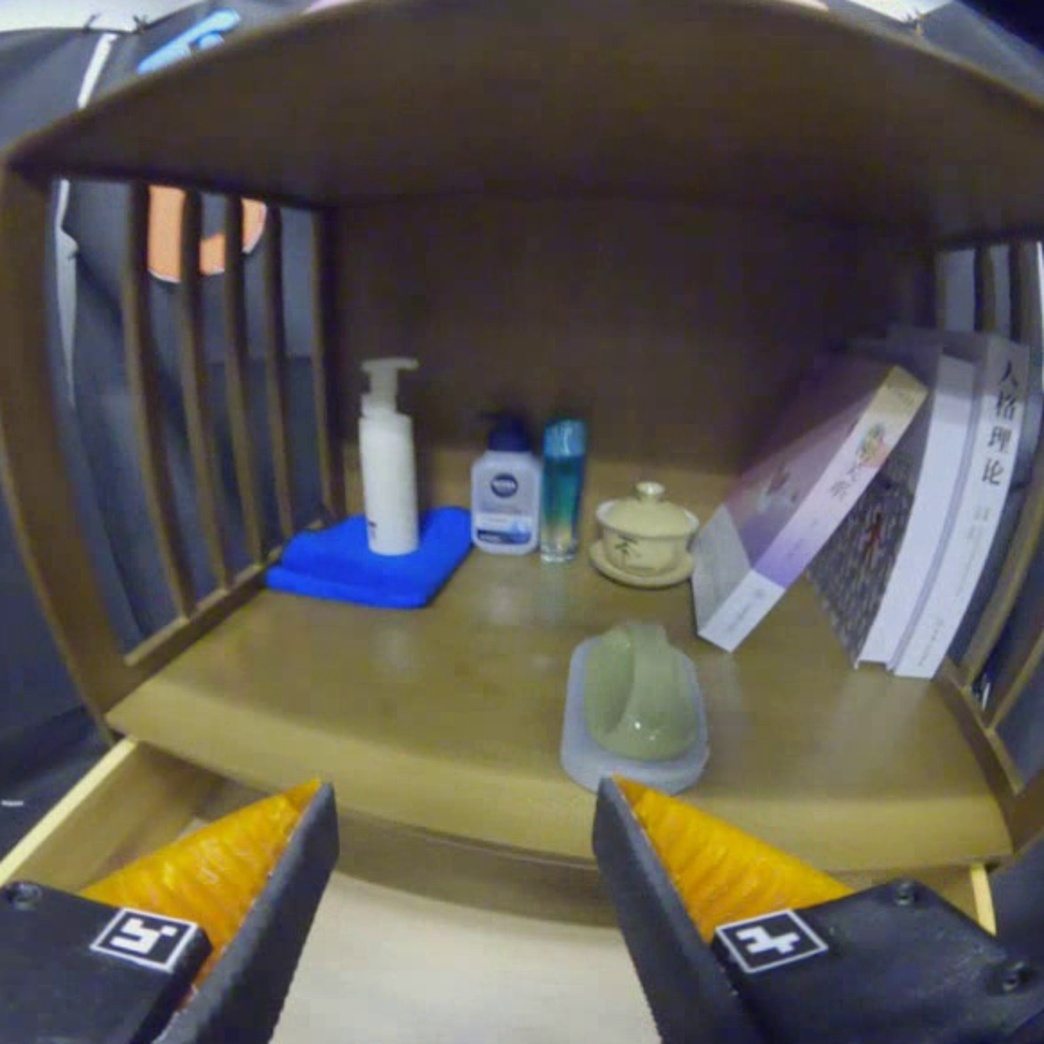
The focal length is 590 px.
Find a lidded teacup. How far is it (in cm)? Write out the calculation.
Location: (647, 534)
Opposite edges: (595, 528), (691, 541)
Apparent span = √((691 − 595)² + (541 − 528)²) = 97 px
True span ≈ 7.6 cm
Depth = focal length × true span ÷ apparent span = 590 × 7.6 ÷ 97 = 46.2 cm
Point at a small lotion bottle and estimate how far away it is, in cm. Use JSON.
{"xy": [505, 502], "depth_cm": 49.3}
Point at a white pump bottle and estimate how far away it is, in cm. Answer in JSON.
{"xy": [389, 480], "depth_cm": 46.3}
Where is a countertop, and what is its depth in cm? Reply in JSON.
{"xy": [381, 716], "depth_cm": 32.1}
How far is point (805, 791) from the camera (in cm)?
24.9
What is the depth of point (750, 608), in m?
0.35
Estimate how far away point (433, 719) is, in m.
0.32
